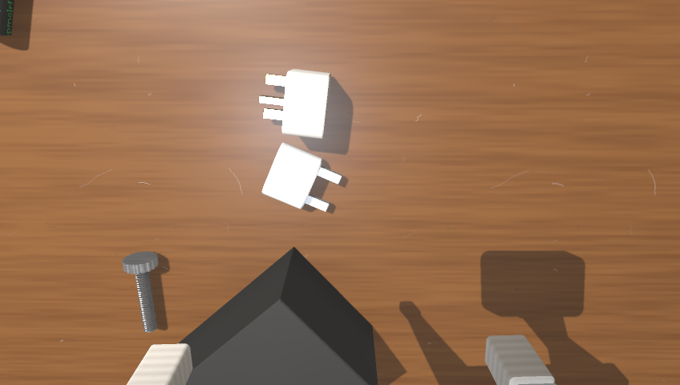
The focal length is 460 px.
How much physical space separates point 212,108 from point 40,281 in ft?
0.644

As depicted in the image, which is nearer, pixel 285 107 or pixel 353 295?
pixel 285 107

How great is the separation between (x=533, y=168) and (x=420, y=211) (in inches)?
3.33

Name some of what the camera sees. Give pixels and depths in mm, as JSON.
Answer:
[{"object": "box", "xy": [285, 334], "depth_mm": 281}, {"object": "bolt", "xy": [143, 277], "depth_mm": 340}, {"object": "charger", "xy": [300, 102], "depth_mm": 273}, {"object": "plug", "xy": [297, 177], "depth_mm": 309}]

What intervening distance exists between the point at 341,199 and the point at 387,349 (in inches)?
5.21

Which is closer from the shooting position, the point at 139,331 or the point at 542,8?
the point at 542,8

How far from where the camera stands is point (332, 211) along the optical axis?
0.339 m

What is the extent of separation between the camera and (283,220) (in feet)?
1.122

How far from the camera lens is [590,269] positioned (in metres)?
0.351

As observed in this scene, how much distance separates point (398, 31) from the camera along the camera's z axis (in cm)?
30.2

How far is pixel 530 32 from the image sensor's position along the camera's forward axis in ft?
0.988

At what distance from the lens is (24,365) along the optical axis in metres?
0.383

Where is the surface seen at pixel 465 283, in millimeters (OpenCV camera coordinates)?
(96, 70, 355)

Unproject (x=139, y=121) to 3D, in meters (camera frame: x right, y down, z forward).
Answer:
(-0.139, -0.049, 0.322)

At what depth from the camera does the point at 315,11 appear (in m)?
0.299

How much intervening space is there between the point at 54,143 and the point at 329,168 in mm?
194

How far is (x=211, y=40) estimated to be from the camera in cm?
30.5

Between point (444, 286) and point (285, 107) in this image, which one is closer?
point (285, 107)
